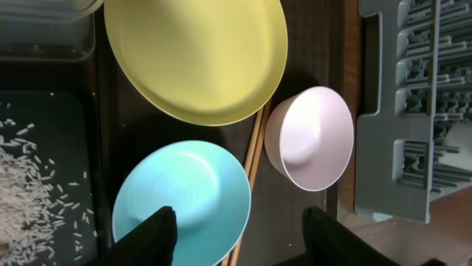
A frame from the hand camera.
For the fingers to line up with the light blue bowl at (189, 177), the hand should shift 50 millimeters left.
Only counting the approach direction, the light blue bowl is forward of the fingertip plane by 131 millimeters.
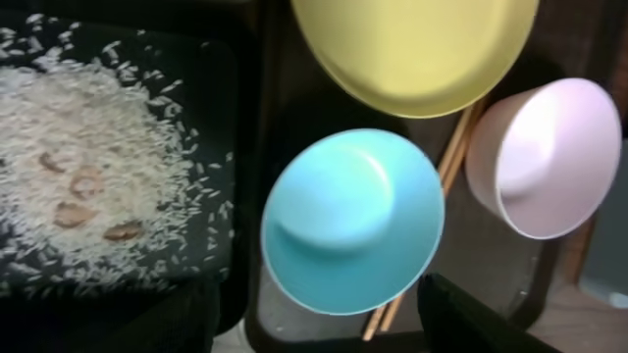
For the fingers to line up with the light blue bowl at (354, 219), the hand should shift 30 millimeters right.
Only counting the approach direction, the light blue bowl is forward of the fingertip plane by 135 millimeters.
